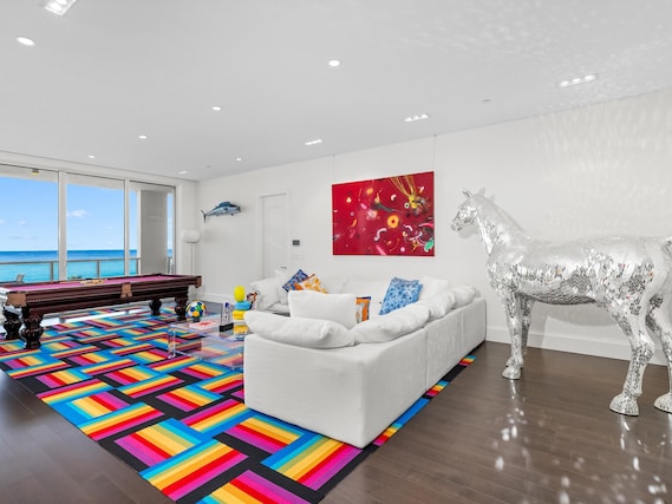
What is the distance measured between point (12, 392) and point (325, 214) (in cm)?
440

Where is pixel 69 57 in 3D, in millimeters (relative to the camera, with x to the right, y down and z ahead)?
(-2112, -1539, 2843)

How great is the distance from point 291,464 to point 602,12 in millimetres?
3315

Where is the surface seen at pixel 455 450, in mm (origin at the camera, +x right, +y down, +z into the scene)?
(682, 1140, 2136)

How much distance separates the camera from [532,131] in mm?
4344

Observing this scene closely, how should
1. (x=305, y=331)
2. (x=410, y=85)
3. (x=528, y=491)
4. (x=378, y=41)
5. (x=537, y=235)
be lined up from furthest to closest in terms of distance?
(x=537, y=235) > (x=410, y=85) > (x=378, y=41) > (x=305, y=331) > (x=528, y=491)

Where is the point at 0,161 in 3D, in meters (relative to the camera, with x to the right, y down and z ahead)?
(-5.27, -1.43, 5.62)

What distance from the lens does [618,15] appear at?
2.43 metres

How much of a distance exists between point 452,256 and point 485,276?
48 cm

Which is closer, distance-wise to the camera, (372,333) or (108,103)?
(372,333)

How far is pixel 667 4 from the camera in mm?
2336

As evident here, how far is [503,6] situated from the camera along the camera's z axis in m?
2.33

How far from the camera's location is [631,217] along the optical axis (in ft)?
12.6

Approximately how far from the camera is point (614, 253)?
9.01 feet

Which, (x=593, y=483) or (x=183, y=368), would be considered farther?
(x=183, y=368)

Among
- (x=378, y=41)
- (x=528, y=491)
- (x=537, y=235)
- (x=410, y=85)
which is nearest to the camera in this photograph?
(x=528, y=491)

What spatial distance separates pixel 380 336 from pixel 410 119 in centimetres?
294

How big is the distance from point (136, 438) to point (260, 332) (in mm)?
973

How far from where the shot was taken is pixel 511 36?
266 centimetres

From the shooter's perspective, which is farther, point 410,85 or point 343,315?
point 410,85

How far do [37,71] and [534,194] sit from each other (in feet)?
16.7

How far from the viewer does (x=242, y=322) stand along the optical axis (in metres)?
3.92

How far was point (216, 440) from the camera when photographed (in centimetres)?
221
